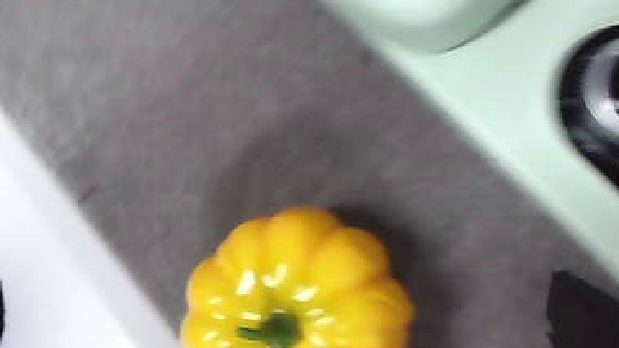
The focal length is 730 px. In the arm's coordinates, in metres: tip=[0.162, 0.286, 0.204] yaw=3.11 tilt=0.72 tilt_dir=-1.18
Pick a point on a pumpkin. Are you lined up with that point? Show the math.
Pumpkin: at (298, 325)
Where the gripper would land, going straight down: (416, 314)
Error right in the picture ≈ -0.037 m
Error up in the picture ≈ -0.004 m
Picture right, in the arm's axes = (cos(yaw), sin(yaw)) = (cos(3.11), sin(3.11)) = (-1.000, 0.032)
Picture up, in the arm's axes = (-sin(yaw), cos(yaw)) = (-0.032, -1.000)
Move = error right · picture right + error up · picture up = -0.037 · (-1.000, 0.032) + (-0.004) · (-0.032, -1.000) = (0.037, 0.003) m
New position = tip + move = (0.162, 0.286) + (0.037, 0.003) = (0.199, 0.289) m
Distance to move = √(0.037² + 0.003²) = 0.037 m
Lined up (within 0.02 m)? 0.037 ≥ 0.02, so no
